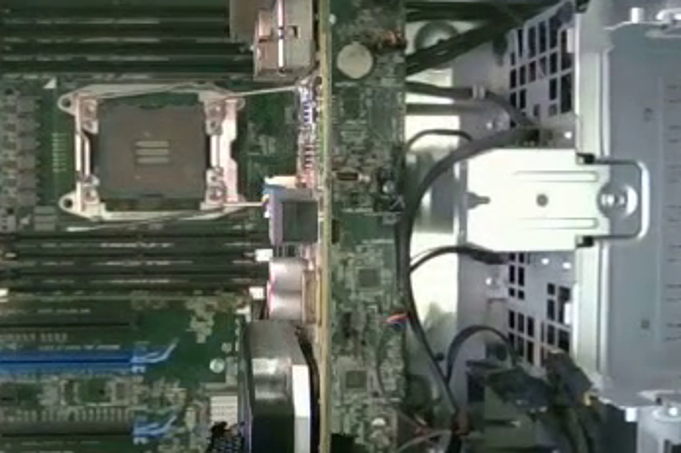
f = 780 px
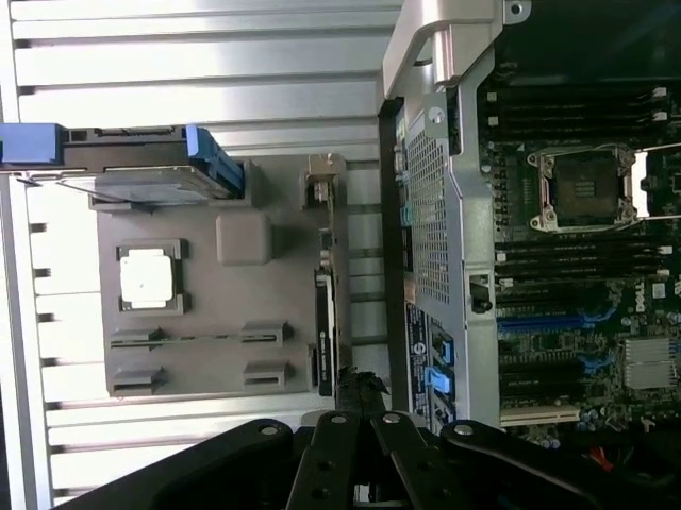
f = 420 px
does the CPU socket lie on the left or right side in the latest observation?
right
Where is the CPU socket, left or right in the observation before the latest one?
left
